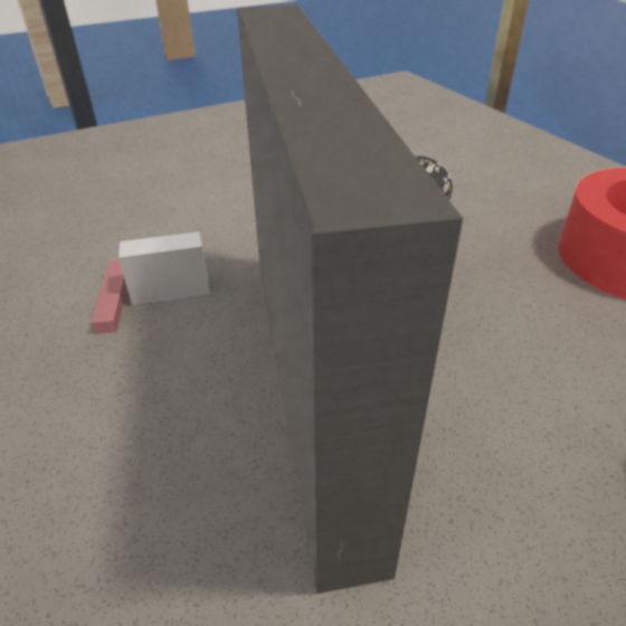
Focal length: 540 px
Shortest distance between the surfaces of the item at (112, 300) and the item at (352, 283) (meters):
0.10
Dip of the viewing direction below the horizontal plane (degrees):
40
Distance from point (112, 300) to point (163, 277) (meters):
0.04
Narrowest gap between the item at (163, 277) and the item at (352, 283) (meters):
0.04
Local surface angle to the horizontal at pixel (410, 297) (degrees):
90
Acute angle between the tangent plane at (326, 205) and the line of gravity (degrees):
90
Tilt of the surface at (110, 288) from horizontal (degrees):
0
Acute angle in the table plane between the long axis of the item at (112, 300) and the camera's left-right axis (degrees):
83
